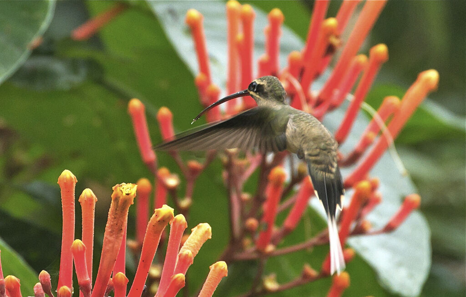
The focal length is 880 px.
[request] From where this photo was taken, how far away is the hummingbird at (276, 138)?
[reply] 0.505 m.
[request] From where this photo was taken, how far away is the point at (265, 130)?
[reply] 0.500 m.
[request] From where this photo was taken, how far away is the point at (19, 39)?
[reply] 0.566 m.
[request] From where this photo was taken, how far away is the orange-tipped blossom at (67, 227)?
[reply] 0.434 m.
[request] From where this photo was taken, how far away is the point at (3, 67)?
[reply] 0.546 m.
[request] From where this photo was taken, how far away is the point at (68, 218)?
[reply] 0.433 m.
